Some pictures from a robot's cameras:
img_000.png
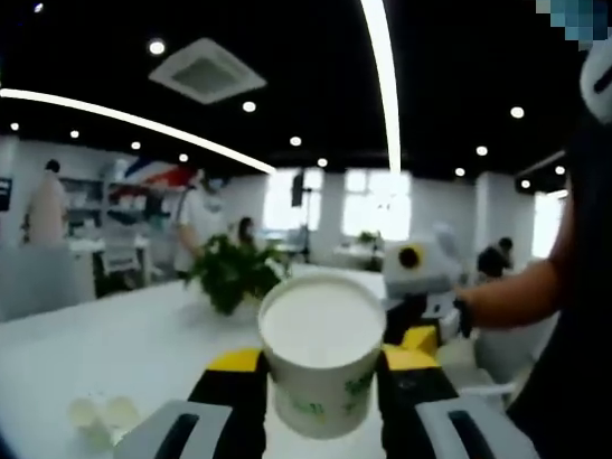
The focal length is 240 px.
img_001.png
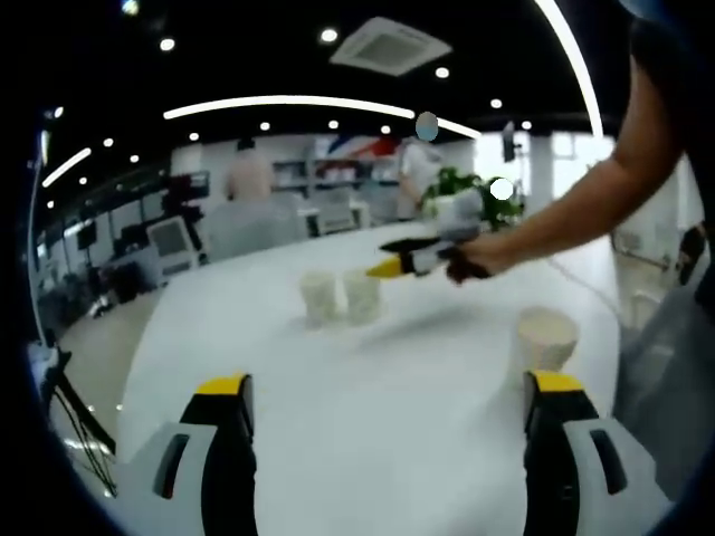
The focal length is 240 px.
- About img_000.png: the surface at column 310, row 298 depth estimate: 0.3 feet.
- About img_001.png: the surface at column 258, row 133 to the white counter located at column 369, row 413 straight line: 18.3 feet.
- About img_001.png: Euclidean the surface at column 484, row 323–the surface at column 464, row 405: 0.6 feet.
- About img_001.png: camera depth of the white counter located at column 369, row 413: 0.7 feet.
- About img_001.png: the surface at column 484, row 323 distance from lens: 1.3 feet.
